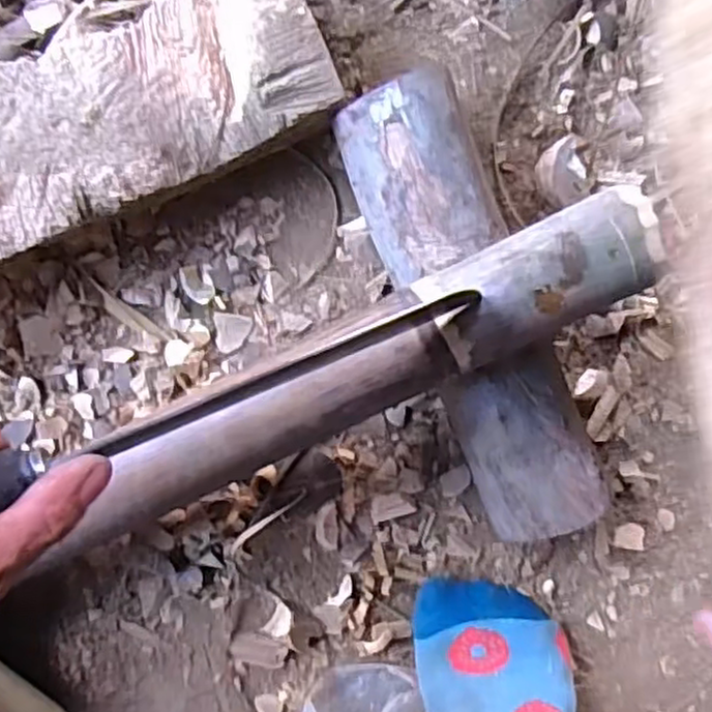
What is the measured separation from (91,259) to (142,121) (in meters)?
0.092

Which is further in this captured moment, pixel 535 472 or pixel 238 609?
pixel 238 609

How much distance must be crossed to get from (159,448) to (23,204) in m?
0.152

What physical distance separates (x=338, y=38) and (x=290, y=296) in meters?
0.158

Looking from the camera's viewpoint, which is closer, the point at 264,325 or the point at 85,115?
the point at 85,115

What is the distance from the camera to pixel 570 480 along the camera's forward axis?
432 millimetres

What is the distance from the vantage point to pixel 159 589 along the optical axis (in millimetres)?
468

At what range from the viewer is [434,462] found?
1.582ft

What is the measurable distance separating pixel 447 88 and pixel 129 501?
0.277m

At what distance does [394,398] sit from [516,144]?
0.626 feet

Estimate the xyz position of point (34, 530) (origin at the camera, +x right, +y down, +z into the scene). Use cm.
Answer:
(-12.0, 6.5, 27.1)

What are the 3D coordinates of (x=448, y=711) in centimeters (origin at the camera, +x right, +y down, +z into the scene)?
(5.6, 21.8, 44.9)

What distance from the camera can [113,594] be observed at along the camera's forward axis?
0.464 metres

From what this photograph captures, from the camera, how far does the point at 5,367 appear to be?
1.491 feet

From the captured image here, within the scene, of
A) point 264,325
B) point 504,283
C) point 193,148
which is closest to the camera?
point 504,283

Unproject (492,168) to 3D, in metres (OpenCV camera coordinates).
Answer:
(0.083, -0.115, 0.473)

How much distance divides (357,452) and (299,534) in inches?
2.60

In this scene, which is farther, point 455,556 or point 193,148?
point 455,556

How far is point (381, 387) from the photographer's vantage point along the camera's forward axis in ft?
1.262

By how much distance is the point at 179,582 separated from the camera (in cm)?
47.0

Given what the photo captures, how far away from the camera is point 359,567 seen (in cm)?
48.2

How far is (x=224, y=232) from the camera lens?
46.5 centimetres

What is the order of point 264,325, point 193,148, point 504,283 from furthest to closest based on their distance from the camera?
point 264,325
point 193,148
point 504,283
